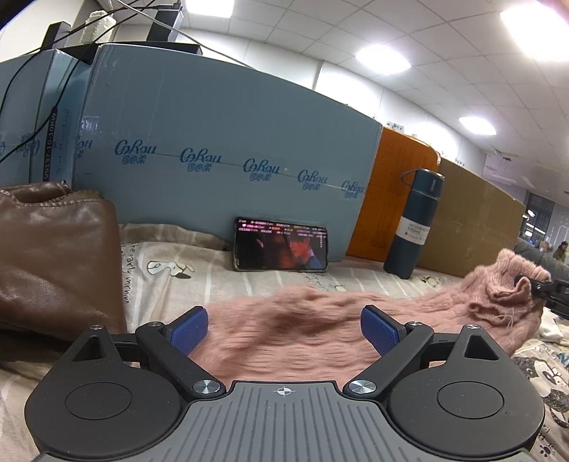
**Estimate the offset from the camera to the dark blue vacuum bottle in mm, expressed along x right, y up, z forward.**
(245, 21, 479)

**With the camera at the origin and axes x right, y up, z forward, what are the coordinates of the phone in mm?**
(-30, -1, 379)

